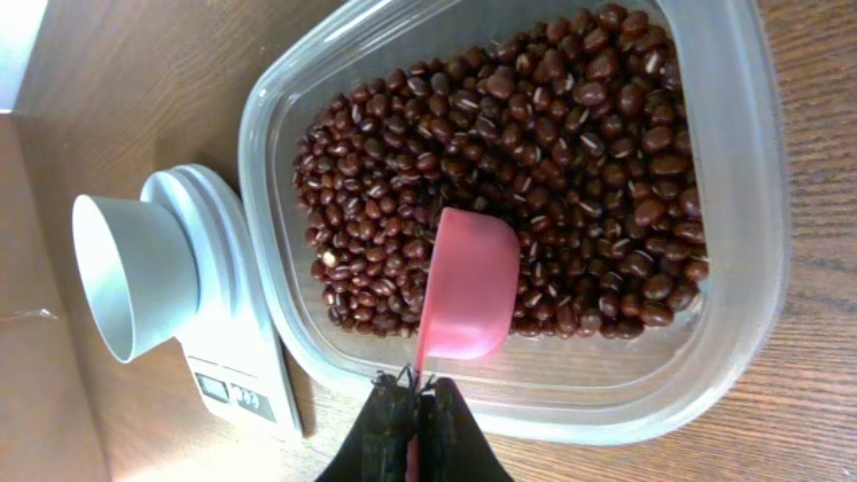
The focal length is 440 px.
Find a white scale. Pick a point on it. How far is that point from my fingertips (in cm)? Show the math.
Where the fingertips would meet: at (423, 400), depth: about 9.5 cm
White scale: at (230, 339), depth: about 32.3 cm
Ahead = object depth - fingertip depth = 32.3 - 9.5 = 22.8 cm
Right of the fingertips: about -14.5 cm
Down from the fingertips: about 3.9 cm
Total distance = sqrt(ahead^2 + right^2 + down^2) = sqrt(22.8^2 + (-14.5)^2 + 3.9^2) = 27.3 cm
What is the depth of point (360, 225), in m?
0.16
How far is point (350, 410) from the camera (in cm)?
28.3
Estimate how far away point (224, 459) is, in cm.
45.4
